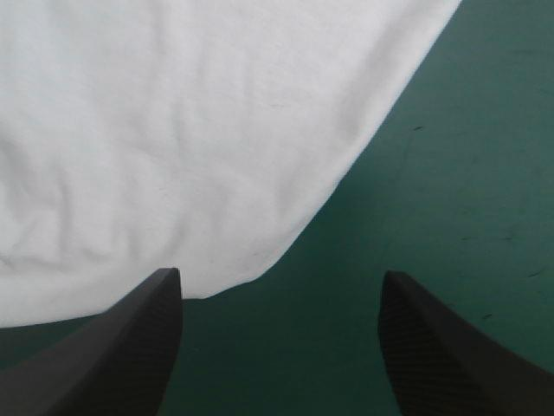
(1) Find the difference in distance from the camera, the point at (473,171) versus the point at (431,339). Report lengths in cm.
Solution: 10.7
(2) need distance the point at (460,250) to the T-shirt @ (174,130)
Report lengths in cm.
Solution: 14.3
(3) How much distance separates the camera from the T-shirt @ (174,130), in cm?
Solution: 19.5
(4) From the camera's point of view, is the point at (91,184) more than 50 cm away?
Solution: No
